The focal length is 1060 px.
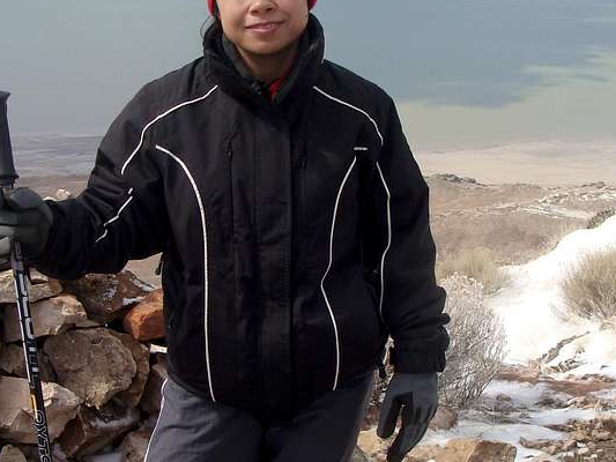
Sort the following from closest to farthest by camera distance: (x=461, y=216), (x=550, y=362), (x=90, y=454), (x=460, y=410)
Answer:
(x=90, y=454) → (x=460, y=410) → (x=550, y=362) → (x=461, y=216)

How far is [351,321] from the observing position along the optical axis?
104 inches

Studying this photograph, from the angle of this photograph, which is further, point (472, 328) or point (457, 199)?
point (457, 199)

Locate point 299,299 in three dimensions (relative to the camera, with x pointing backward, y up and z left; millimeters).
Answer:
(-2551, -166, 20)

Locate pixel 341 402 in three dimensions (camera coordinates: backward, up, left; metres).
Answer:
(-2.74, -0.44, -0.09)

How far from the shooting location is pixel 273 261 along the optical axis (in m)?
2.52

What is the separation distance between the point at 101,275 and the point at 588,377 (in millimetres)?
4730

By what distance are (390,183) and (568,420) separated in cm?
390

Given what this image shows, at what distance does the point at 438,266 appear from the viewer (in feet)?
40.2

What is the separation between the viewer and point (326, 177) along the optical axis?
2.57m

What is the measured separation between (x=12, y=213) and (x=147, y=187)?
0.34m

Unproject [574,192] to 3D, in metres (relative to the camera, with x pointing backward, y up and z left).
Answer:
(-20.54, 0.73, -5.06)

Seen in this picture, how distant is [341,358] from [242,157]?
21.9 inches

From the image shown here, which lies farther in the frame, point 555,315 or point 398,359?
point 555,315

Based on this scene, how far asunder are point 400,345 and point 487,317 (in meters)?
4.47

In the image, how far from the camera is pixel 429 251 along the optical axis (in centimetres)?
280

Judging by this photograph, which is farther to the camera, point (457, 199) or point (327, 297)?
point (457, 199)

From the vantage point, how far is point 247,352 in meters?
2.56

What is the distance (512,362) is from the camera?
30.1 feet

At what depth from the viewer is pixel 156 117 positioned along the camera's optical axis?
8.54 feet

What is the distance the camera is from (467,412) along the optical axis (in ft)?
20.6

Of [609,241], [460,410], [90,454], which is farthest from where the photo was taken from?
[609,241]

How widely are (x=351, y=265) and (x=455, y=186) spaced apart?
69.2 ft
